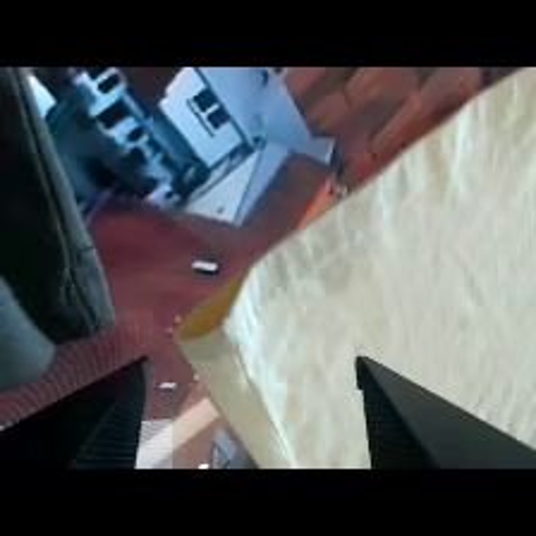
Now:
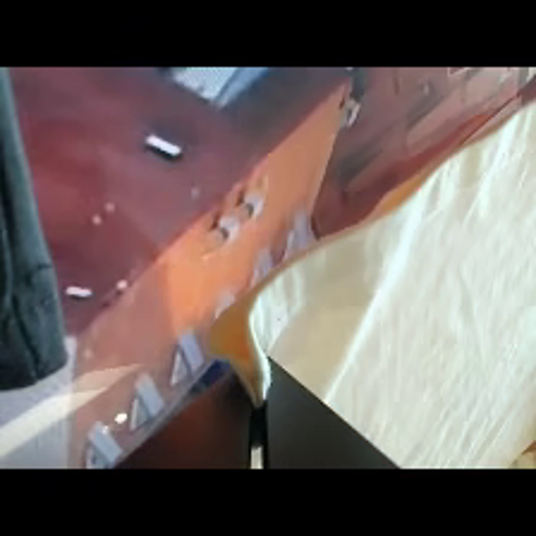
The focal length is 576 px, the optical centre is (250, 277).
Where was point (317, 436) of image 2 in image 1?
on the gripper
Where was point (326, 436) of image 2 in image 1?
on the gripper
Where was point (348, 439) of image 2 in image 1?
on the gripper
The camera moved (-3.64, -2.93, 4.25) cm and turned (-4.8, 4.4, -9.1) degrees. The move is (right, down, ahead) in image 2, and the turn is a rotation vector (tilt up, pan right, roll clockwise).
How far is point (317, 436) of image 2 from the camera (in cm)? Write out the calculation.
Same point in image 1: it moves with the camera, so can't triangulate
Depth ~ 11.1 cm
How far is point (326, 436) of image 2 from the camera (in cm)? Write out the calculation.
Same point in image 1: it moves with the camera, so can't triangulate
Depth ~ 11.1 cm
